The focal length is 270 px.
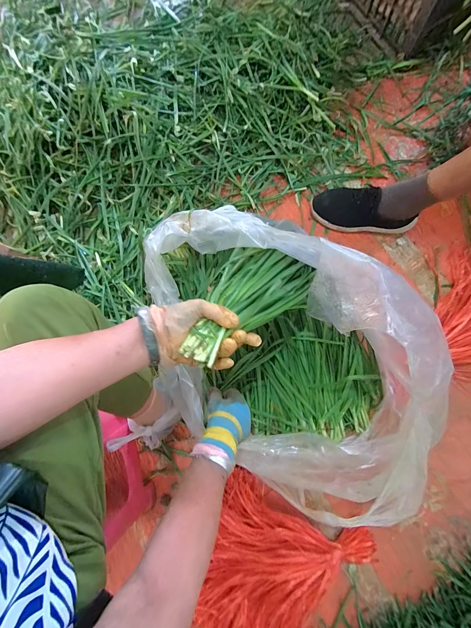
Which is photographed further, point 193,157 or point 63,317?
point 193,157

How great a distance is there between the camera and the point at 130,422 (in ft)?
1.805

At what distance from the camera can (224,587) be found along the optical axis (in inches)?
21.27

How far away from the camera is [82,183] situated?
0.746m

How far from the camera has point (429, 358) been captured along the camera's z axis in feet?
1.062

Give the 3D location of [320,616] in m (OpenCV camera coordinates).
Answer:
(0.182, 0.649, 0.583)

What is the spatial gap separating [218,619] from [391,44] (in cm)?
146.3

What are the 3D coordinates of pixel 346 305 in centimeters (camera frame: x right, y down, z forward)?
(14.4, -1.1, 35.2)

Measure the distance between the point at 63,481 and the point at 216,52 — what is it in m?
1.014

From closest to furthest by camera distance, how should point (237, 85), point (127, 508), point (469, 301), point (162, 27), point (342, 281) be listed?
point (342, 281) → point (127, 508) → point (469, 301) → point (237, 85) → point (162, 27)

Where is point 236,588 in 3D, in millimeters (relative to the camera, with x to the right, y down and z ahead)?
(2, 547, 541)

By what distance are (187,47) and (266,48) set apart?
23.7 cm

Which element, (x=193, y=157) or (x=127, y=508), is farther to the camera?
(x=193, y=157)

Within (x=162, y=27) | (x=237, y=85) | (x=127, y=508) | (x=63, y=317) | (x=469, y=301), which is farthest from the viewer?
(x=162, y=27)

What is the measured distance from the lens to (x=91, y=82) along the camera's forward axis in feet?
2.314

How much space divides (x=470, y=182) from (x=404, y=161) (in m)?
0.303

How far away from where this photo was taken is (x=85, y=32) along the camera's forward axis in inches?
32.34

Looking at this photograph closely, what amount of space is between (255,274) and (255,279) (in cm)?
1.1

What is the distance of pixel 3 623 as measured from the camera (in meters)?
0.172

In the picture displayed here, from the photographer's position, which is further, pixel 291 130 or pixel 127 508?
pixel 291 130

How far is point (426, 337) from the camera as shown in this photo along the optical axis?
1.055 ft

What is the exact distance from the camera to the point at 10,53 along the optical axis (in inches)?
31.17

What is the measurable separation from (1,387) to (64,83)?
0.904 metres
